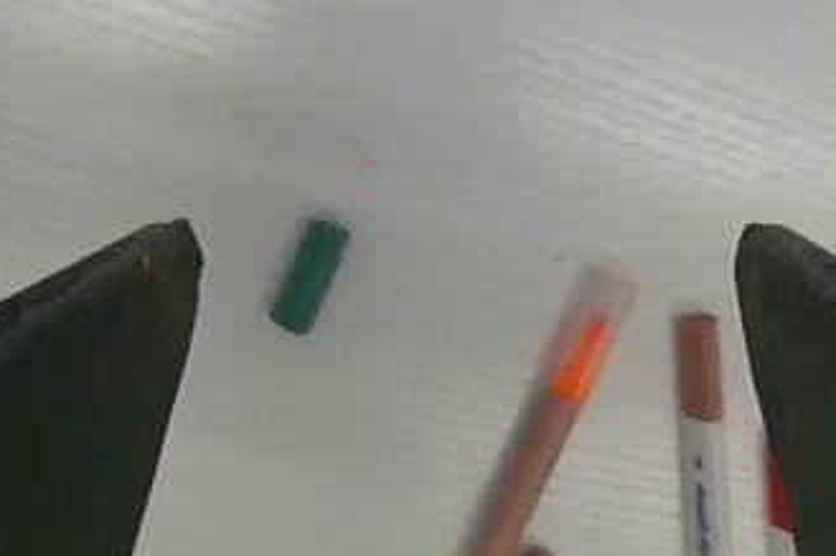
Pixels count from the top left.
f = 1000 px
- the pen near (705, 473) forward distance from tips along the approach axis: 1 inch
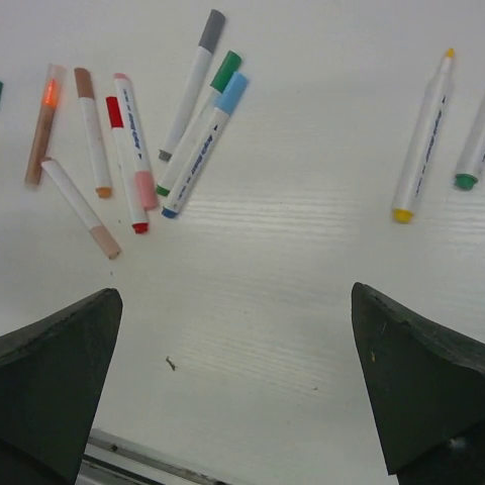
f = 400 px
- the green cap near (231, 63) forward distance from tips along the approach axis: 9 inches
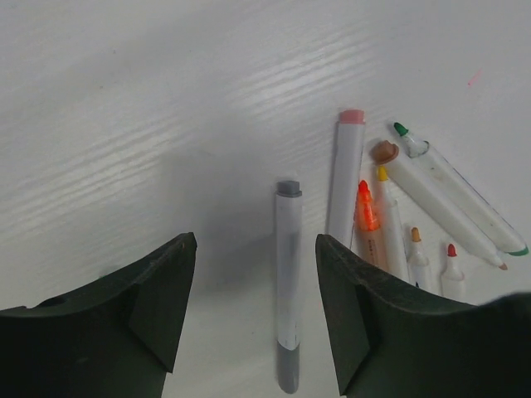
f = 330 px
- the pink cap near (353, 116) forward distance from tips along the approach axis: 2 inches
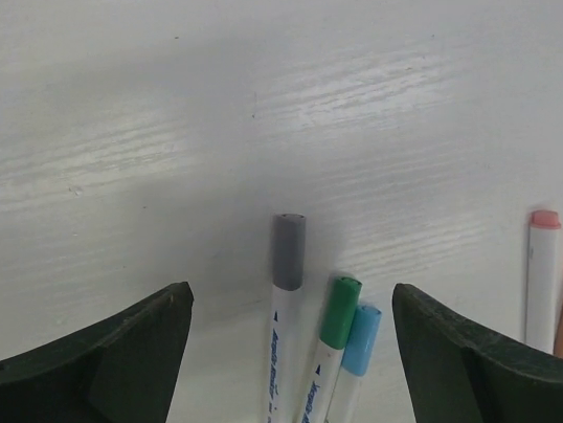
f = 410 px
- the pink cap near (545, 219) forward distance from tips along the approach axis: 2 inches
